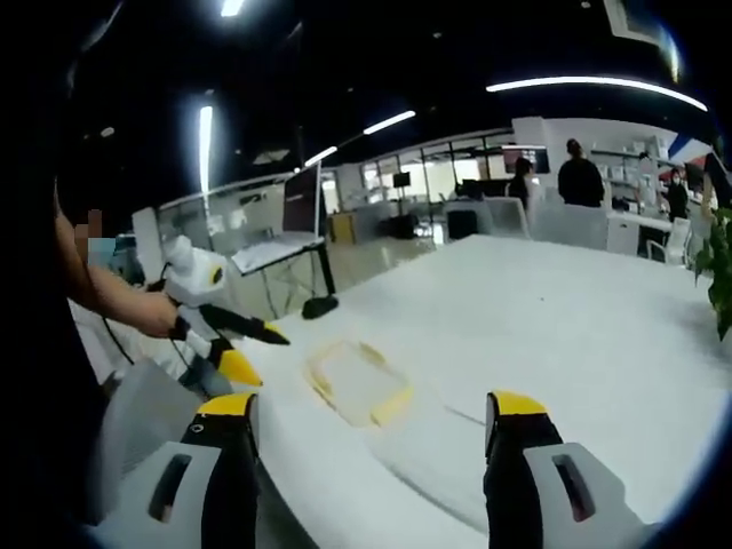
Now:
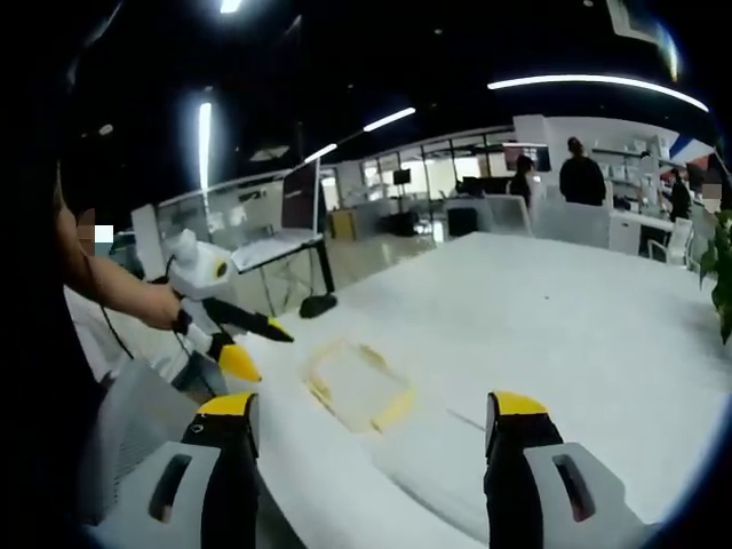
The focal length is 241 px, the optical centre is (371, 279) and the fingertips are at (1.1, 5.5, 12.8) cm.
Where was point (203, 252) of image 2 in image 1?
[198, 258]
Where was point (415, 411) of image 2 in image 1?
[414, 406]
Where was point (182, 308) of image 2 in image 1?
[179, 315]
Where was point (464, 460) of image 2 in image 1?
[464, 454]
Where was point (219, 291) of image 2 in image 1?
[215, 297]
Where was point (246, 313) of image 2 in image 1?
[242, 319]
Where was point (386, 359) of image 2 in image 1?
[385, 356]
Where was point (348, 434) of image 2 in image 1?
[349, 428]
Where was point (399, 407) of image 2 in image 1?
[398, 403]
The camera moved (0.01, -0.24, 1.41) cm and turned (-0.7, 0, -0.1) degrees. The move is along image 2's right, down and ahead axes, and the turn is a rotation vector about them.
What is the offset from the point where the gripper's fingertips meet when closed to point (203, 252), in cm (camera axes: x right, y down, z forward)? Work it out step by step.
In image 1: (198, 258)
Lens distortion: too large to triangulate
Estimated depth ≈ 24.3 cm
Right of the camera ≈ -20.7 cm
Down from the camera ≈ -3.3 cm
Offset = (right, down, depth) - fingertips = (-20.7, -3.3, 24.3) - (1.1, 5.5, 12.8) = (-21.8, -8.8, 11.5) cm
Between the fingers? no
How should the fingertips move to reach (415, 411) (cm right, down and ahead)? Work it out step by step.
In image 1: (414, 406)
Lens distortion: too large to triangulate
Estimated depth ≈ 26.1 cm
Right of the camera ≈ 5.4 cm
Down from the camera ≈ 16.2 cm
Offset = (right, down, depth) - fingertips = (5.4, 16.2, 26.1) - (1.1, 5.5, 12.8) = (4.3, 10.7, 13.3) cm
Between the fingers? no
